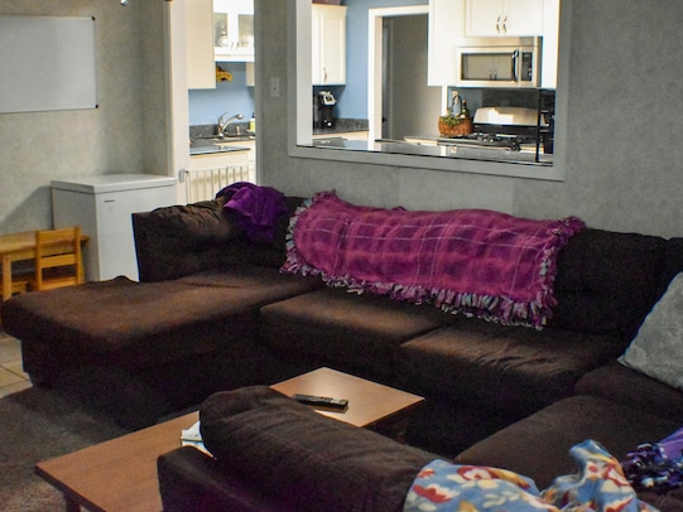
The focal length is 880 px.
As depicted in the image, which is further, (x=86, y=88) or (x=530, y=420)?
(x=86, y=88)

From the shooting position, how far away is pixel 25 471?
3272 millimetres

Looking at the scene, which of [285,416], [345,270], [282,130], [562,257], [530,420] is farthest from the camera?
[282,130]

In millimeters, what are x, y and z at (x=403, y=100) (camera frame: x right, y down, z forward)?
(614, -1546, 8680)

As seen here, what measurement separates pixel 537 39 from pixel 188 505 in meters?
5.97

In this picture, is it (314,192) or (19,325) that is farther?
(314,192)

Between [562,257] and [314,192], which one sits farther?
[314,192]

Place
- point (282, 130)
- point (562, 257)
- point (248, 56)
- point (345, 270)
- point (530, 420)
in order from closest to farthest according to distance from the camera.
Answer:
point (530, 420), point (562, 257), point (345, 270), point (282, 130), point (248, 56)

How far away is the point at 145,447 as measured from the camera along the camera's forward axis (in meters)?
2.49

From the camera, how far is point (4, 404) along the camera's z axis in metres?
3.94

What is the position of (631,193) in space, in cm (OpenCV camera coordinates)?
(121, -26, 361)

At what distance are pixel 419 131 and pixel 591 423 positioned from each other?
6282 millimetres

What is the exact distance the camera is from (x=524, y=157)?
4179mm

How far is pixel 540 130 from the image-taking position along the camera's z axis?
4154 millimetres

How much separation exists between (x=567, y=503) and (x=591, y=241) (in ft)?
7.31

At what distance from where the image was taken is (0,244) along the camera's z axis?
502cm

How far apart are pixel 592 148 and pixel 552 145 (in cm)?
39

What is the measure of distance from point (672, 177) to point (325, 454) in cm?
255

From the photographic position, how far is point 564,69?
3717mm

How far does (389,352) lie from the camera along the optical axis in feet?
11.1

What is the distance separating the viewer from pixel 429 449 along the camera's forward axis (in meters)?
3.34

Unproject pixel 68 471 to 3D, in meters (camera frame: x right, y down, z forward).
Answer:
(-0.72, 0.57, 2.35)

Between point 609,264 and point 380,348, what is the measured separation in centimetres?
94
